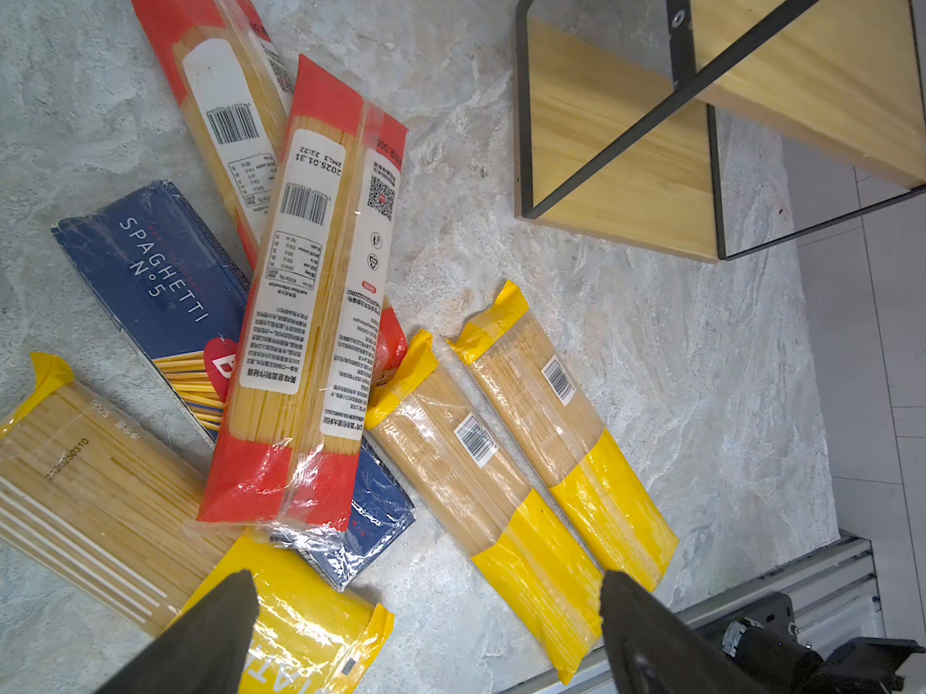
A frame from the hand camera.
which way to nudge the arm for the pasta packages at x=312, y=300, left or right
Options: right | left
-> left
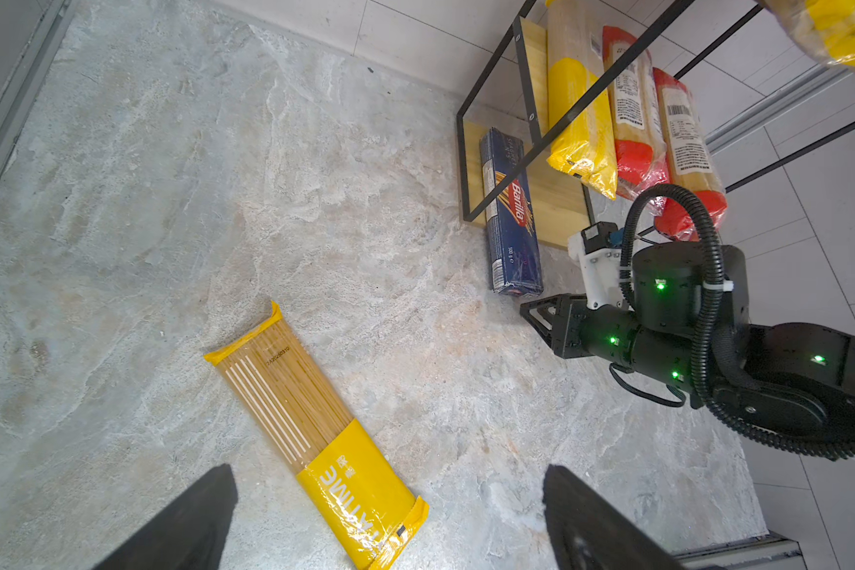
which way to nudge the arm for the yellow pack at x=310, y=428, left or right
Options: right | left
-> left
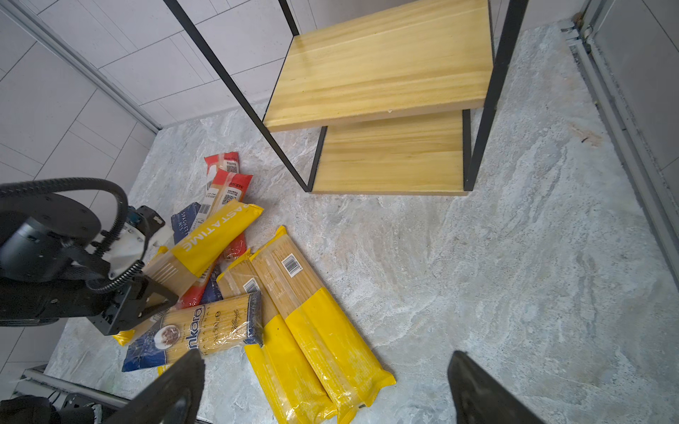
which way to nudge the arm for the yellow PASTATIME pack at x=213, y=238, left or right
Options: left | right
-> left
